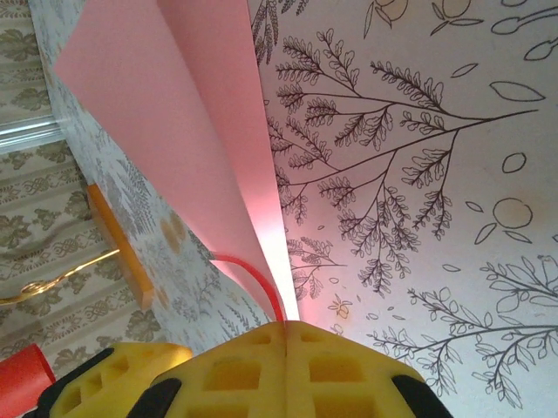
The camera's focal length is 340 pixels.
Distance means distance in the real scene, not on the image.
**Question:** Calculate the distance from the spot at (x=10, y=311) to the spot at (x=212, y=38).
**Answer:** 702 millimetres

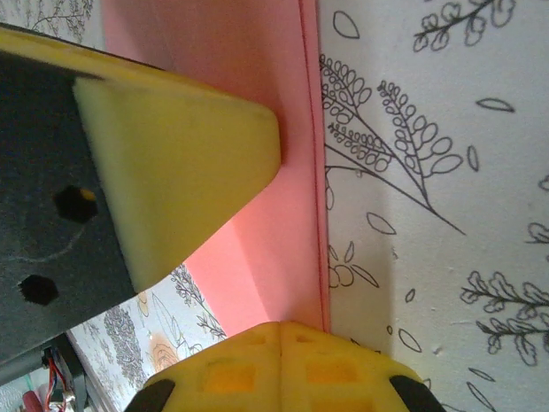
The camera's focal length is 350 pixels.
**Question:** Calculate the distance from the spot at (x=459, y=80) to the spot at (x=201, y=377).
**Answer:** 67 millimetres

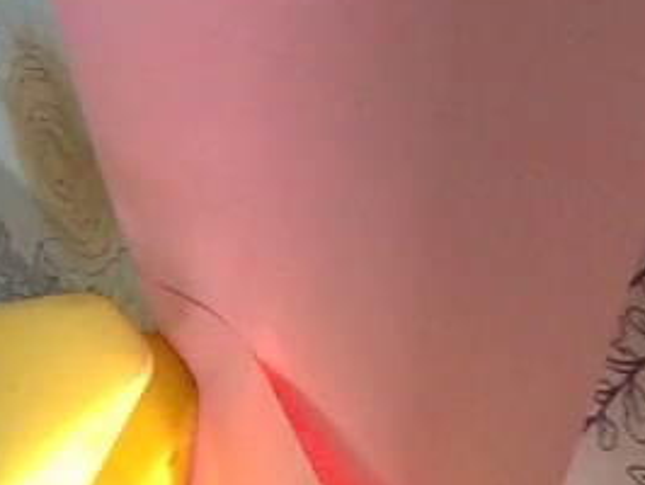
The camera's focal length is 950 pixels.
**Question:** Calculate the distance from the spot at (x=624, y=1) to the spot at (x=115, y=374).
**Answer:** 88 millimetres

